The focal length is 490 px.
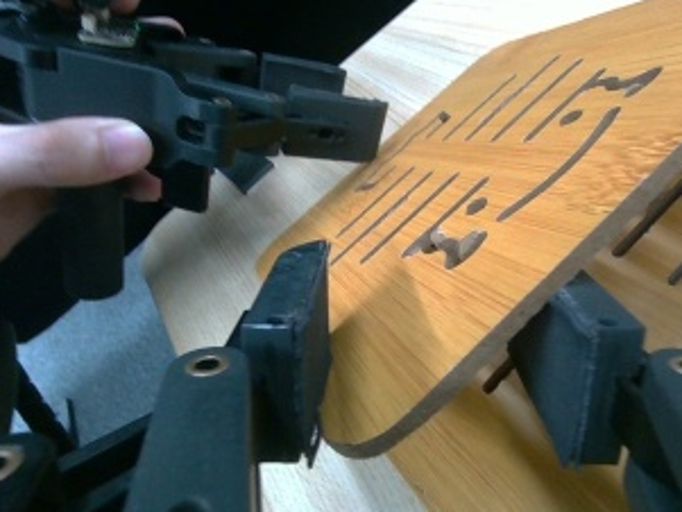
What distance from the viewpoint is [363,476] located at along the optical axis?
0.13 m

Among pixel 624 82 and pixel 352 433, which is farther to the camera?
pixel 624 82

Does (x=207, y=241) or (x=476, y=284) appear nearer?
(x=476, y=284)

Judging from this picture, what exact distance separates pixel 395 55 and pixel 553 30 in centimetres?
10.3

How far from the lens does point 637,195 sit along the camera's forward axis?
0.09 m

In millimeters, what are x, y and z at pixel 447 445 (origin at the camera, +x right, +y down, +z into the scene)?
(26, 47, 119)

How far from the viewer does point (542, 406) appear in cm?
8.0

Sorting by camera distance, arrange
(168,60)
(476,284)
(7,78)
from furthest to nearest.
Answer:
(168,60) → (7,78) → (476,284)

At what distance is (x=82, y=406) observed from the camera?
4.105 ft

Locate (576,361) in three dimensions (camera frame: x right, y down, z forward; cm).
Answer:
(3.4, 1.5, 6.9)

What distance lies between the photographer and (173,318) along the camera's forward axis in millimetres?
215

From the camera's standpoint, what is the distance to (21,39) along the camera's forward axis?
0.14 meters

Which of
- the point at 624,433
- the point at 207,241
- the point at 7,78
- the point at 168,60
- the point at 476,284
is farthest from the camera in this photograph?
the point at 207,241

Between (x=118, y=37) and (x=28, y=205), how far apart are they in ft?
0.24

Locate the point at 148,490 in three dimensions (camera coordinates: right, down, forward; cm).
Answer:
(-1.9, 2.3, 5.0)

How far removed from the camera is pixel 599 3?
0.20 m

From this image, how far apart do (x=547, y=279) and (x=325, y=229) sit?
0.362 ft

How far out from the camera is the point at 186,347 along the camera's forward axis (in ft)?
0.65

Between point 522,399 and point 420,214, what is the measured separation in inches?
2.20

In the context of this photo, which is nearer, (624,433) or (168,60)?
(624,433)

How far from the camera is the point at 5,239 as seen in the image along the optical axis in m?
0.20

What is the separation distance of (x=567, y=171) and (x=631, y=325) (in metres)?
0.05

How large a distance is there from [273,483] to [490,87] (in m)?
0.15
